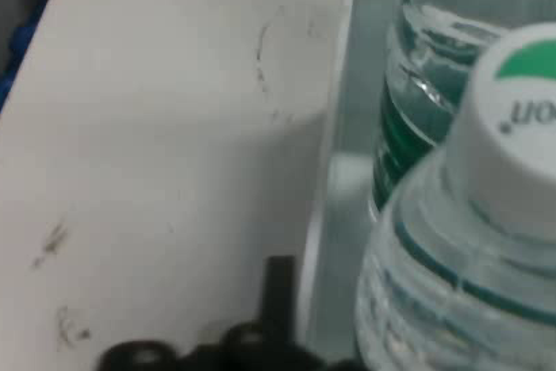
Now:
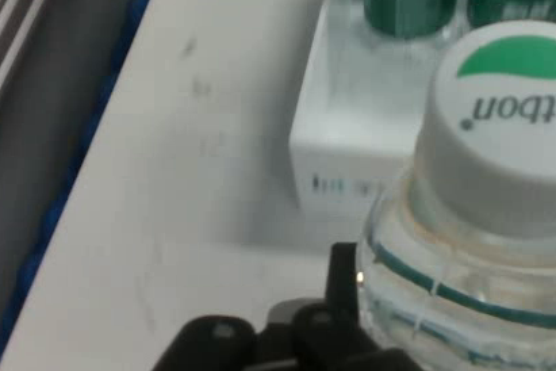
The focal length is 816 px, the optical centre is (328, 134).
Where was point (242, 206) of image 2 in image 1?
out of view
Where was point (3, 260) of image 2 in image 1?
out of view
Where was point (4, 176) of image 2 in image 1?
out of view
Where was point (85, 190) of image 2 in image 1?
out of view
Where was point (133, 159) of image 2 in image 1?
out of view
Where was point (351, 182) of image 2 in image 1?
out of view
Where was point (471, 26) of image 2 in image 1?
out of view
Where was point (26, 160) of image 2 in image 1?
out of view
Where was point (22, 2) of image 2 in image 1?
out of view
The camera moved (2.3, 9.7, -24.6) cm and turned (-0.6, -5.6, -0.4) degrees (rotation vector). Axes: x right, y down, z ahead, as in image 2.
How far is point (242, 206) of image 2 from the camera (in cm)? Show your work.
In image 1: out of view, so can't triangulate
Depth by eye: about 50.0 cm
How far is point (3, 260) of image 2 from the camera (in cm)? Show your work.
In image 1: out of view, so can't triangulate
Depth by eye: about 80.5 cm
